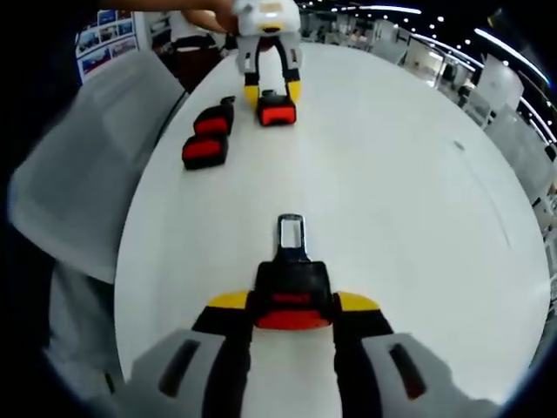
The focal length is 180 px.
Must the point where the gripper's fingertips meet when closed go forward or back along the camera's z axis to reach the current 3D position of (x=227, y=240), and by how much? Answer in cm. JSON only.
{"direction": "forward", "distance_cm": 2.4}

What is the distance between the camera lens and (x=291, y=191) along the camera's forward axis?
0.176 meters

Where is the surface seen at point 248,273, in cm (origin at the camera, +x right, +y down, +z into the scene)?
(-2.8, 4.7, 13.5)

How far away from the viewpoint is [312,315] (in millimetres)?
98

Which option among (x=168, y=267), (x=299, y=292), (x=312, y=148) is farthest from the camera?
(x=312, y=148)

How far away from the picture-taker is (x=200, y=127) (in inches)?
7.90

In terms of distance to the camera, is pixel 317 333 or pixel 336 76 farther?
pixel 336 76

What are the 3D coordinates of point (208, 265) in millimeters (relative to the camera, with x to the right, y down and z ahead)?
(-62, 43, 137)

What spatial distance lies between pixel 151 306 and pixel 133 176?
0.195 metres

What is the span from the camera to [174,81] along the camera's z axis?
296mm

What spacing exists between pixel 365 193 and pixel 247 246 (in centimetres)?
12.6

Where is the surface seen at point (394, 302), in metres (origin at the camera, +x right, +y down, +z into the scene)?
(0.091, 0.074, 0.119)

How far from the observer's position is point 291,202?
169 mm

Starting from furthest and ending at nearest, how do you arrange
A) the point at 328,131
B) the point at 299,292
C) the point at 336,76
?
the point at 336,76 > the point at 328,131 > the point at 299,292

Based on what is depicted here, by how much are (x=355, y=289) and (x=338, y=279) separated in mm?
16

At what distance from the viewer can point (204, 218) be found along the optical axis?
16.0 centimetres

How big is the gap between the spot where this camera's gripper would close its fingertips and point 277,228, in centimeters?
5.7

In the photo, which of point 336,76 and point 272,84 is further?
point 336,76

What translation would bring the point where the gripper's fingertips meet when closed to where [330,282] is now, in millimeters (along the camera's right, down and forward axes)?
(31, -9, 5)

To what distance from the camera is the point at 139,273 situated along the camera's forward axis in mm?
128

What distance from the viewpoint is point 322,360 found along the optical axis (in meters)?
0.099

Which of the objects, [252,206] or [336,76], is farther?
[336,76]

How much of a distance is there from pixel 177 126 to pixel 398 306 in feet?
1.265

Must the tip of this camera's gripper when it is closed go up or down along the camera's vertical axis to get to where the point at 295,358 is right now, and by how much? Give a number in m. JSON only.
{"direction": "down", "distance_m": 0.041}

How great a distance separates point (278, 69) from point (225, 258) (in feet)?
1.796

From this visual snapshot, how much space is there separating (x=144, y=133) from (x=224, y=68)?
45.0 cm

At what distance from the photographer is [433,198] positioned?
0.576ft
